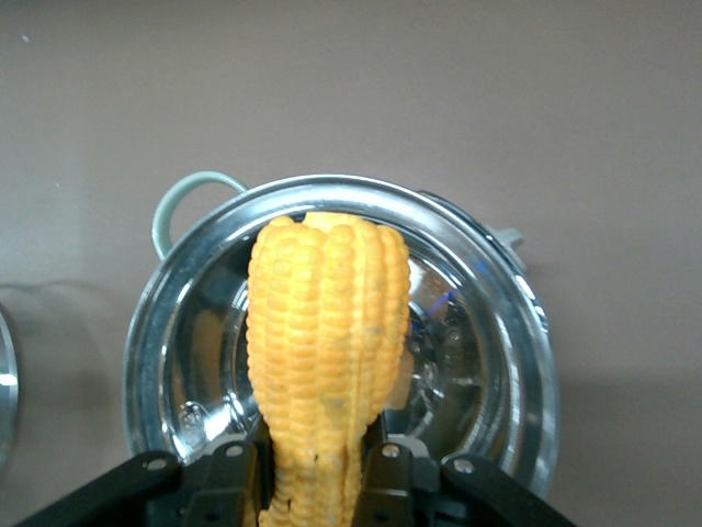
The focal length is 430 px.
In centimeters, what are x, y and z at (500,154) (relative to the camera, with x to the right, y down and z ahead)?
(12.1, -9.1, 34.7)

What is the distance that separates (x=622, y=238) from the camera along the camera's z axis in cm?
32.3

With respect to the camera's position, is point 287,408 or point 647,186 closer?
point 287,408

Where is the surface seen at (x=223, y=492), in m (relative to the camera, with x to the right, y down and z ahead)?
(-0.029, 0.051, 0.094)

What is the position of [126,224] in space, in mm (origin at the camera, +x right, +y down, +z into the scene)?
(-226, -40, 420)

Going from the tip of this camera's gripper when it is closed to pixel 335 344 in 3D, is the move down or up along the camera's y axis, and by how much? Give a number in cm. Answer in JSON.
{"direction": "up", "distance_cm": 3.8}

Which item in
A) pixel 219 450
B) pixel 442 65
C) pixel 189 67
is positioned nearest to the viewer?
pixel 219 450

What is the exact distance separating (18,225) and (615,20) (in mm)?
599

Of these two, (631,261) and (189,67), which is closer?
(631,261)

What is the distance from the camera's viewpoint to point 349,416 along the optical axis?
0.395 ft

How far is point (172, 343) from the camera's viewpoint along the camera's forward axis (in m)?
0.260

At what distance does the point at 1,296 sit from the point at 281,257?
48.6cm

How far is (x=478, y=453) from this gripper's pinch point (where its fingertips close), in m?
0.108

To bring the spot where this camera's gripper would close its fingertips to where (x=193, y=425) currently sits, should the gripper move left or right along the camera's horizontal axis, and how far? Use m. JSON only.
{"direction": "left", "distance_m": 0.093}

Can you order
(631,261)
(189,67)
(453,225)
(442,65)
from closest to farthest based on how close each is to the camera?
(453,225), (631,261), (442,65), (189,67)

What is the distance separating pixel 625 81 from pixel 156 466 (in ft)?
1.305

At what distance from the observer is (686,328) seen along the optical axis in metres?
0.310

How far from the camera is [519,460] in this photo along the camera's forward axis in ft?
0.677

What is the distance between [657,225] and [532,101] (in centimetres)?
13.6

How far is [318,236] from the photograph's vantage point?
0.391 ft

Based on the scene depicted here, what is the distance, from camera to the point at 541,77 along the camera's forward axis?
13.58 inches

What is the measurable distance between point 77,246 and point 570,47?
19.43 inches

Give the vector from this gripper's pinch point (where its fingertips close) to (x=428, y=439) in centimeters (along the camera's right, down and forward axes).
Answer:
(6.2, 5.9, 12.5)

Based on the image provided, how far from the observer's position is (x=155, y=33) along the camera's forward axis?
431mm

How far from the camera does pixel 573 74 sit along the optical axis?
1.115 ft

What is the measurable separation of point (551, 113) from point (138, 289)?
40.3 cm

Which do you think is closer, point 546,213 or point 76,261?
point 546,213
